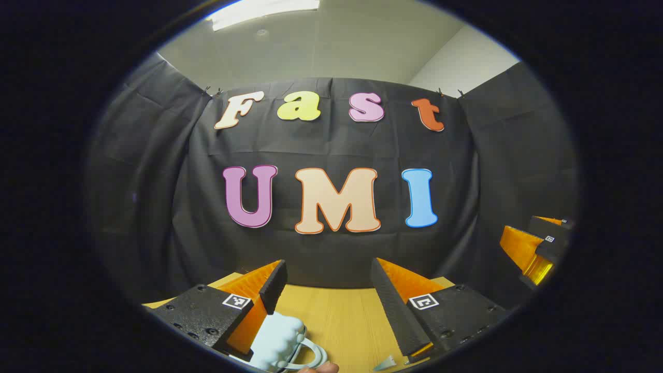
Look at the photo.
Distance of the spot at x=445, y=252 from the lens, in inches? ~23.4 in
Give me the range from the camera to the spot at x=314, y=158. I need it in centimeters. ~68.3 cm
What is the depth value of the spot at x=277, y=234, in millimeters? ~644 mm
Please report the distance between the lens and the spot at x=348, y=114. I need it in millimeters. ~733 mm
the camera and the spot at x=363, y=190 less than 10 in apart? no
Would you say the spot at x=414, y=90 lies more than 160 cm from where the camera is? no
